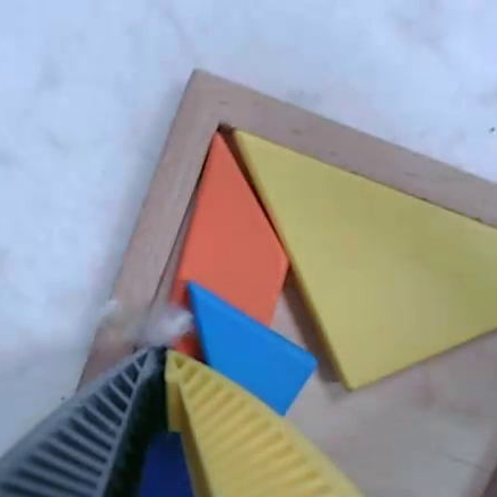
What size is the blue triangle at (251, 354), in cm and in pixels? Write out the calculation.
Actual size ~ 2.9 cm
Endpoints: (195, 316), (301, 387)
Apparent size = sqrt((301 - 195)**2 + (387 - 316)**2) = 128 px
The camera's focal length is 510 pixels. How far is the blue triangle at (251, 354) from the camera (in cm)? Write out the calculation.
Depth = focal length * actual size / apparent size = 510 * 2.9 / 128 = 11.6 cm
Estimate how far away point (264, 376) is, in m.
0.118
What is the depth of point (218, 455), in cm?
9.2
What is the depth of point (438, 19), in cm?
12.3
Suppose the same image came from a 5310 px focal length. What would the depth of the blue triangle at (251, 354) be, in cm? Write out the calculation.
Depth = focal length * actual size / apparent size = 5310 * 2.9 / 128 = 120.3 cm
